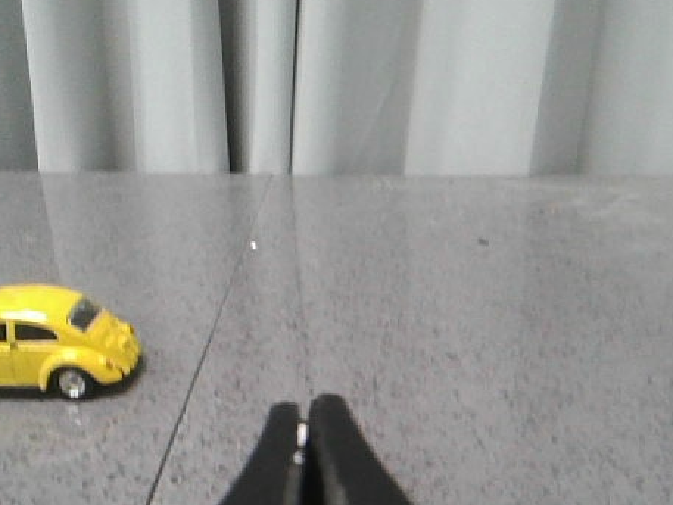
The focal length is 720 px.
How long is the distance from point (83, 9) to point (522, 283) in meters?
0.480

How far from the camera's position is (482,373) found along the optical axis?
1.140 feet

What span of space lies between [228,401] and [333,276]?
153 mm

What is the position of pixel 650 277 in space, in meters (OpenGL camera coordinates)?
(0.193, -0.016, -0.461)

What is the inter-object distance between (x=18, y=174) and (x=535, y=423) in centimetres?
56.3

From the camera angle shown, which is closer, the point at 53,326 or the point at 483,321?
the point at 53,326

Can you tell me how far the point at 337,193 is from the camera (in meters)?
0.636

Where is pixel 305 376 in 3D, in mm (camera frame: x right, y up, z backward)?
(-15, -59, -342)

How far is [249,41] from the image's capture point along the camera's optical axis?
0.658 metres

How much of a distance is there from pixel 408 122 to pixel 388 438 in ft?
1.514

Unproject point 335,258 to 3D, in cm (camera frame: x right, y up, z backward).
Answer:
(-0.1, -0.4, -48.9)

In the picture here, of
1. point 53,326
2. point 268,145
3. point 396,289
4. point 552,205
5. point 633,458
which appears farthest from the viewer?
point 268,145

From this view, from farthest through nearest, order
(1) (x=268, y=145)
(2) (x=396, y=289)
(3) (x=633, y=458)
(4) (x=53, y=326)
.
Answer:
(1) (x=268, y=145)
(2) (x=396, y=289)
(4) (x=53, y=326)
(3) (x=633, y=458)

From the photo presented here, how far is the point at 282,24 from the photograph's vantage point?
646 mm

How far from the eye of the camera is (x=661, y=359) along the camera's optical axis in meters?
0.363

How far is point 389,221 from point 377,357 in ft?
0.723

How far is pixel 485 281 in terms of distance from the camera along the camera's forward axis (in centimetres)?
45.3

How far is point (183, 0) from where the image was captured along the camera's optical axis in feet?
2.098

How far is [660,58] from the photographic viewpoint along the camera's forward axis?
0.671 metres

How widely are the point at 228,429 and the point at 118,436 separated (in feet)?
0.148

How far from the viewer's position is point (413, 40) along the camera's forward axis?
68.2cm

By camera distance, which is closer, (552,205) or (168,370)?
(168,370)

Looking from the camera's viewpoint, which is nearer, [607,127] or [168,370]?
[168,370]
